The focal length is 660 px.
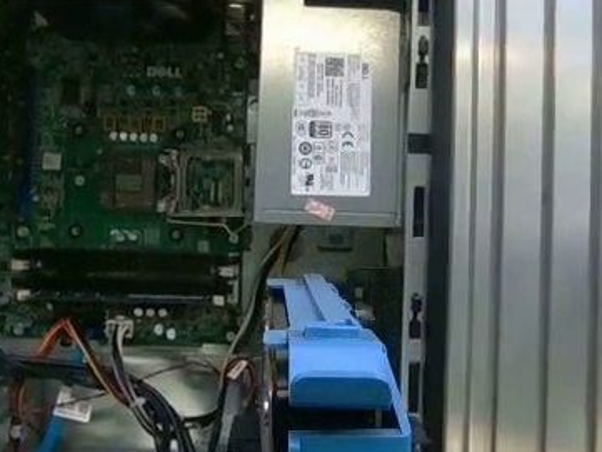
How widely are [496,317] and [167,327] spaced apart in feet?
0.838

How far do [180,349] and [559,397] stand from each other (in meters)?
0.300

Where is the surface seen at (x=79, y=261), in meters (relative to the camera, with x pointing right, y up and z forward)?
(-0.163, -0.026, 0.483)

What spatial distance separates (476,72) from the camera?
52.3cm

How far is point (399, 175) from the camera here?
1.173ft

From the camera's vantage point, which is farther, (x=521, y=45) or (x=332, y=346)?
(x=521, y=45)

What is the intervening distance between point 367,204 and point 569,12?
29.2cm

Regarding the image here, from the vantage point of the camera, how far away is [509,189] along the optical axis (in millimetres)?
526

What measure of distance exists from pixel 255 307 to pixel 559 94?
0.292 meters

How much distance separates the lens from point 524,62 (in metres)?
0.524

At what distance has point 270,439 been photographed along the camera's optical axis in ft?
0.402

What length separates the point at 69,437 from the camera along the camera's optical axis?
1.652 ft

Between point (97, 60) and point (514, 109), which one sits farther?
point (514, 109)

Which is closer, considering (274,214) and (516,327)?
(274,214)

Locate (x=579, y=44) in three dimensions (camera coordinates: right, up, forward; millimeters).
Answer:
(222, 145, 526)

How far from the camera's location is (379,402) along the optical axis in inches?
4.65

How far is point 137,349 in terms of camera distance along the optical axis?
498 mm

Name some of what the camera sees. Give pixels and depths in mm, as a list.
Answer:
- grey power supply box (331, 117): 356 mm
- green motherboard (107, 167): 486 mm
